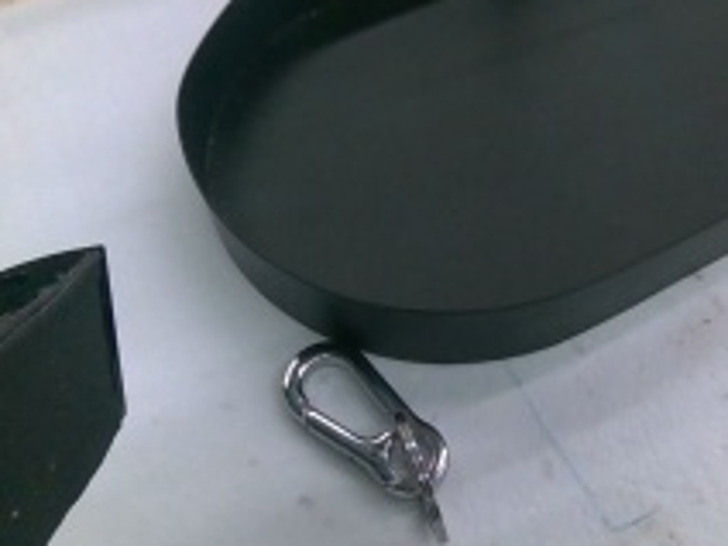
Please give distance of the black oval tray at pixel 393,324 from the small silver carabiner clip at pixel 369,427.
~0.028 m
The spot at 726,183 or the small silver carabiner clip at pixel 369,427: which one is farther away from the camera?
The spot at 726,183
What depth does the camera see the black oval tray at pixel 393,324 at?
~0.183 m
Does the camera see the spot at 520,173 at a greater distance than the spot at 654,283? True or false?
True
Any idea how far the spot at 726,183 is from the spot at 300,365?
~0.138 m
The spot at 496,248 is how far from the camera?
~0.213 m
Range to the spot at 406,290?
~0.208 m
